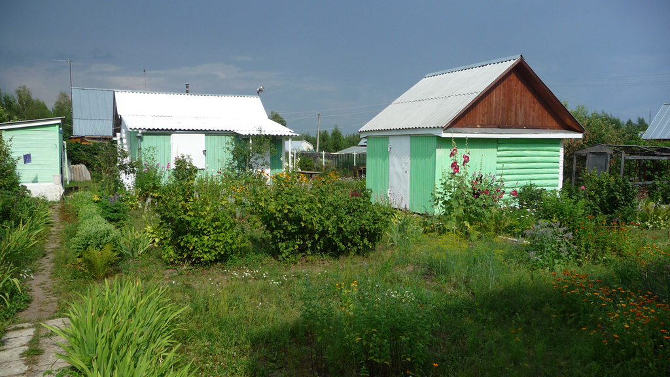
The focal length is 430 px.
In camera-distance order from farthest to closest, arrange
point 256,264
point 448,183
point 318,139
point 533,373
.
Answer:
point 318,139 → point 448,183 → point 256,264 → point 533,373

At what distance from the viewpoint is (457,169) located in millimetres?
9078

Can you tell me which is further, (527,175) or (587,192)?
(527,175)

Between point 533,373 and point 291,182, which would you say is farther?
point 291,182

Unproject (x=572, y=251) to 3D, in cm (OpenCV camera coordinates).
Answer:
(359, 95, 647)

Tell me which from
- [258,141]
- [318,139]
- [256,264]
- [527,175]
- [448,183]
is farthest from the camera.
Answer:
[318,139]

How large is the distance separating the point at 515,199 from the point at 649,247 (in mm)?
4486

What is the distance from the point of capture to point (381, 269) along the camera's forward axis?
6.48 metres

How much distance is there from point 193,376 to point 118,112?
15.6 metres

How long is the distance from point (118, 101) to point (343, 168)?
17231 millimetres

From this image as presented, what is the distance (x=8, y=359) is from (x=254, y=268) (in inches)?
131

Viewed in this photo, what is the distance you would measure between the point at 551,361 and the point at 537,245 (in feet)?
9.56

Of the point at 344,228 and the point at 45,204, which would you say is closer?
the point at 344,228

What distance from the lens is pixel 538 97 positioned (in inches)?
509

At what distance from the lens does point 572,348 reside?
409cm

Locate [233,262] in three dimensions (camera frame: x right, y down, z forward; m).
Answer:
(-1.65, 1.20, 7.01)

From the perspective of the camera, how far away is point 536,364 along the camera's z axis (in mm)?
3918

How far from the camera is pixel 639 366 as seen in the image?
361 centimetres

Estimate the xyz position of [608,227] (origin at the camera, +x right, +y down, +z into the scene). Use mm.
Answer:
(5129, 729, 8031)

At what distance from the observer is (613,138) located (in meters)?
22.5

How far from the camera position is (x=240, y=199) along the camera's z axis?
820cm

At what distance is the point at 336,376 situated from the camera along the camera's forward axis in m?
3.86

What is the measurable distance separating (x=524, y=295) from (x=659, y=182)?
9.70m
